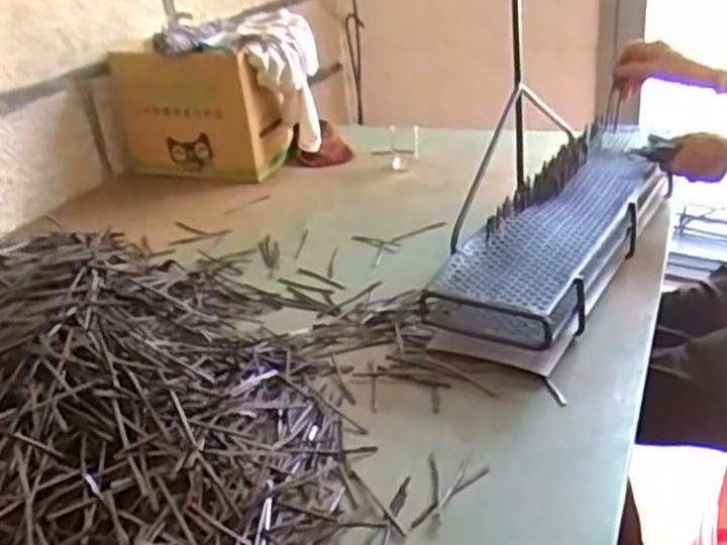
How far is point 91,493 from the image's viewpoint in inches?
23.86

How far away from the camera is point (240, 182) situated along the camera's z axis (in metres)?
1.498

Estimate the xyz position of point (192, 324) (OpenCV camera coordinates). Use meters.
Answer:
(-0.191, 0.058, 0.846)

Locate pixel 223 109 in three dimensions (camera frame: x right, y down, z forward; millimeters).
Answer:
(-263, -306, 1419)

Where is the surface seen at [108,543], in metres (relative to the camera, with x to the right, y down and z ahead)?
(-0.200, 0.212, 0.592)

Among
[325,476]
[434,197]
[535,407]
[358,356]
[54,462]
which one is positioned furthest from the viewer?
[434,197]

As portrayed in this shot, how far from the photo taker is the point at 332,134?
5.128 ft

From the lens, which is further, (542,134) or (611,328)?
(542,134)

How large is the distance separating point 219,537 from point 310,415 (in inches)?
7.49

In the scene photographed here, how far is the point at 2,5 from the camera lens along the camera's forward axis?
1303mm

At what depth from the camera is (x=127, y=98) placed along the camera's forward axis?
1495mm

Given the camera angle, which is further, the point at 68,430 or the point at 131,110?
the point at 131,110

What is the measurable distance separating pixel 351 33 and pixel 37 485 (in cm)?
178.3

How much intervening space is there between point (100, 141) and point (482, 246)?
3.154 feet

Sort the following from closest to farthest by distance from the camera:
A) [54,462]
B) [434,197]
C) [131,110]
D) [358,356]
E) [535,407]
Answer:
[54,462], [535,407], [358,356], [434,197], [131,110]

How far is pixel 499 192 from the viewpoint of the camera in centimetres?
135.6

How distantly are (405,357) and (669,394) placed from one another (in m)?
0.311

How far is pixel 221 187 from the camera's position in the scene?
1493mm

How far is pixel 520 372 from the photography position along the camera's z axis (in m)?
0.804

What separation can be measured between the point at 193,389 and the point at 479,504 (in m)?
0.275

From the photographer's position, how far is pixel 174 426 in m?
0.635

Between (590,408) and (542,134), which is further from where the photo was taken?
(542,134)

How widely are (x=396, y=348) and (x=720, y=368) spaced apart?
1.188 feet
